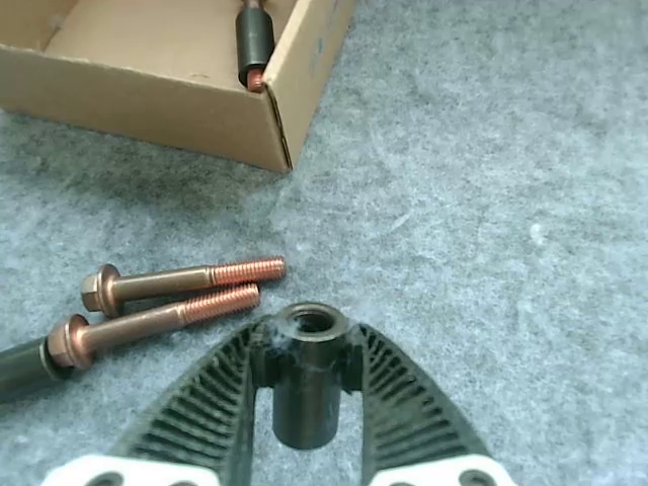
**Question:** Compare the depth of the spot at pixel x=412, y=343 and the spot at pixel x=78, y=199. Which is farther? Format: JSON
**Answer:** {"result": "spot at pixel x=78, y=199"}

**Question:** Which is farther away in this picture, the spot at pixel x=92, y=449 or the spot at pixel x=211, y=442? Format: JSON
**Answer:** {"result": "spot at pixel x=92, y=449"}

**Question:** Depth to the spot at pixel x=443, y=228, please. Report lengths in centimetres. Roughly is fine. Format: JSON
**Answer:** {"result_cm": 18}

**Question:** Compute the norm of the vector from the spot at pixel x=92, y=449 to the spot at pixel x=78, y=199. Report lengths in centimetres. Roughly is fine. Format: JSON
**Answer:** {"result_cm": 10}

